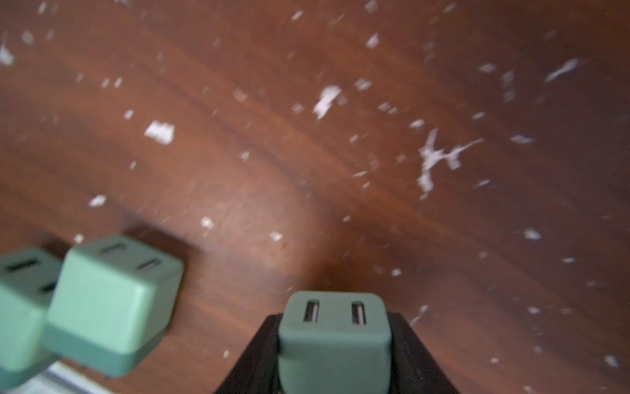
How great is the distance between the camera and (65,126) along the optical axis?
12.2 cm

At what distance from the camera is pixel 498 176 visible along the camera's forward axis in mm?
111

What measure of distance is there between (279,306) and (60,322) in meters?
0.093

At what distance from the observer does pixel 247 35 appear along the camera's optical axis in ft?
0.367

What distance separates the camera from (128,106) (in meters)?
0.119

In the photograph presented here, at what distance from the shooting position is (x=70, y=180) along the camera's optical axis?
0.124 metres

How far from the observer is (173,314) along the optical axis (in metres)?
0.129

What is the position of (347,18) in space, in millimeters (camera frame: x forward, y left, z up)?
(108, -15, 79)

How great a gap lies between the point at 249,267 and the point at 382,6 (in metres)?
0.137

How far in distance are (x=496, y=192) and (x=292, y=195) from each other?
102 mm

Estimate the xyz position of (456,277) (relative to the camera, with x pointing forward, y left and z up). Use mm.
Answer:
(118, -74, -39)

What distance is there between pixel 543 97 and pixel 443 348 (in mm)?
128

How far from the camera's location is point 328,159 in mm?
115

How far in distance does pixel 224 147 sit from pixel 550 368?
0.672ft

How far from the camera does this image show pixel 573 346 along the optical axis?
4.64 inches

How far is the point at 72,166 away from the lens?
0.406ft

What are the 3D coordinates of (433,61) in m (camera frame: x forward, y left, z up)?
(0.108, -0.056, 0.060)

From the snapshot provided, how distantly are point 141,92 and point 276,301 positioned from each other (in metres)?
0.121
